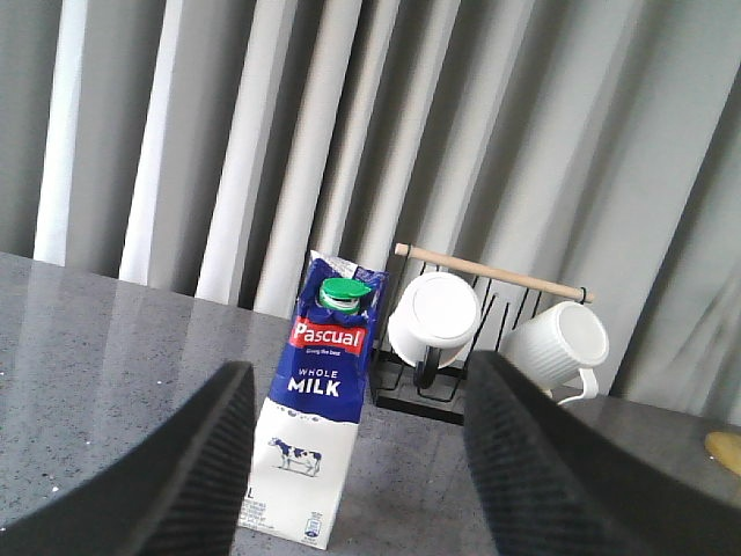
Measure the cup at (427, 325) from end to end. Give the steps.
Actual size ≈ 11.8 cm
Opposite edges: (402, 359), (463, 281)
Apparent size = √((463 − 402)² + (359 − 281)²) = 99 px
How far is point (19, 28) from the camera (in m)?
0.737
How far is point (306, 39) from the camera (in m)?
0.754
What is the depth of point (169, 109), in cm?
73.7
